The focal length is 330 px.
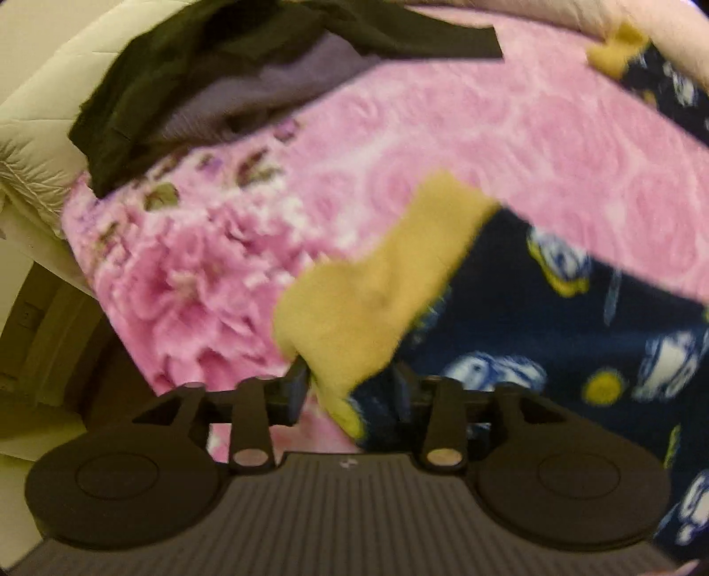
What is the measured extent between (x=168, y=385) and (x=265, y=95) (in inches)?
12.28

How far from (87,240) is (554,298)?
21.02 inches

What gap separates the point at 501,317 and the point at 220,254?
225 millimetres

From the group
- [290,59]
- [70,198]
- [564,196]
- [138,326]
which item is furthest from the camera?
[70,198]

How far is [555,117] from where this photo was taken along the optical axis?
10.15 inches

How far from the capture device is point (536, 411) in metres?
0.077

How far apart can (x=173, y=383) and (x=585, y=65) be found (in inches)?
23.62

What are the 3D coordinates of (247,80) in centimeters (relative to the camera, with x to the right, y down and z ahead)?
(-11.8, -23.5, 31.8)

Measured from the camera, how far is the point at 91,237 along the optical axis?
0.362m

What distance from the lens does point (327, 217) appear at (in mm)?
261

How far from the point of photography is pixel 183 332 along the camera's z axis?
246mm

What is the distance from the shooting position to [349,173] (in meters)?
0.279

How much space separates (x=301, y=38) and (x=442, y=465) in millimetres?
433

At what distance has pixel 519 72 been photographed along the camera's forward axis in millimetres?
302

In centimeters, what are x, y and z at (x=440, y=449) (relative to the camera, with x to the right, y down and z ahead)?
(2.0, 3.6, 6.4)

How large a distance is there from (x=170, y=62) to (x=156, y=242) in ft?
0.777

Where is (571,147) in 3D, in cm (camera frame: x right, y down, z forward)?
(20.4, -12.7, 23.7)

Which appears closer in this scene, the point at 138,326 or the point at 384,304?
the point at 384,304

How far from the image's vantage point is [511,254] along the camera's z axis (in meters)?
0.181

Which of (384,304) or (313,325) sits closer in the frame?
(313,325)

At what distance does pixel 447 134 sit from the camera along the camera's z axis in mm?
275

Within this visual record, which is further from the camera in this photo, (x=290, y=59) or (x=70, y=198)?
(x=70, y=198)

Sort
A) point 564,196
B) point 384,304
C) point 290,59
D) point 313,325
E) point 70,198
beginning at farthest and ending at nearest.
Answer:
point 70,198 → point 290,59 → point 564,196 → point 384,304 → point 313,325
